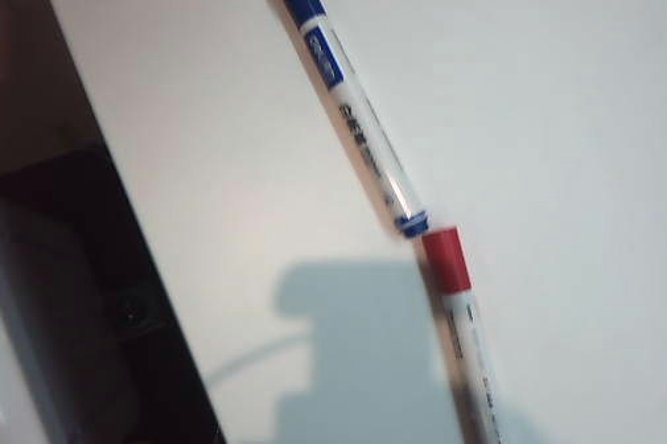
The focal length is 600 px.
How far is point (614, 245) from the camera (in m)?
0.300
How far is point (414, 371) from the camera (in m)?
0.294
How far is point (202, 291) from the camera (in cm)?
29.0
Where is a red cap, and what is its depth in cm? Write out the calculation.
Position in the image: (443, 247)
Opposite edges: (438, 230), (454, 292)
Size in pixels = √((454 - 438)² + (292 - 230)²) = 64 px
True size ≈ 3.1 cm
Depth = focal length · true size / size in pixels = 600 · 3.1 / 64 = 29.1 cm
